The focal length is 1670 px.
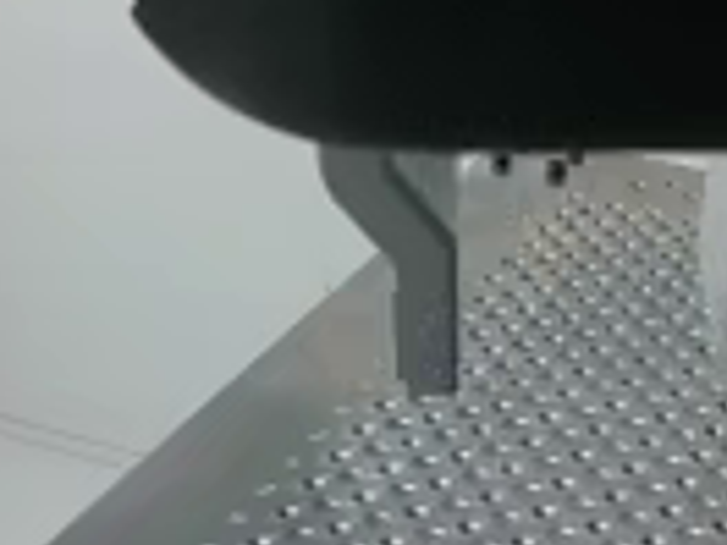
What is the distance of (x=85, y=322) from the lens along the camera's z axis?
69.33 inches

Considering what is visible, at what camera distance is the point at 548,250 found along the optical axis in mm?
763

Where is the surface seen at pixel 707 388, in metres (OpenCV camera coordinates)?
(0.136, 0.046, 0.655)

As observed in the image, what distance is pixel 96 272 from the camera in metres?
1.723

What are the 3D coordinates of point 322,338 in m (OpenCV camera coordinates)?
(-0.017, 0.027, 0.685)

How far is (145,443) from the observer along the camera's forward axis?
180.1 cm

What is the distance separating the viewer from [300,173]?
1.549 m

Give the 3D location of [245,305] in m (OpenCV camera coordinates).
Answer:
(-0.116, 0.033, 1.654)

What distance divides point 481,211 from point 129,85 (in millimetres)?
856

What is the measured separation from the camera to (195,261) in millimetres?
1656

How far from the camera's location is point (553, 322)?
702mm

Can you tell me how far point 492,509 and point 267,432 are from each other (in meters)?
0.094

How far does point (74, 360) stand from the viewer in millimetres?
1794

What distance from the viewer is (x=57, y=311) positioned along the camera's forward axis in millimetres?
1771
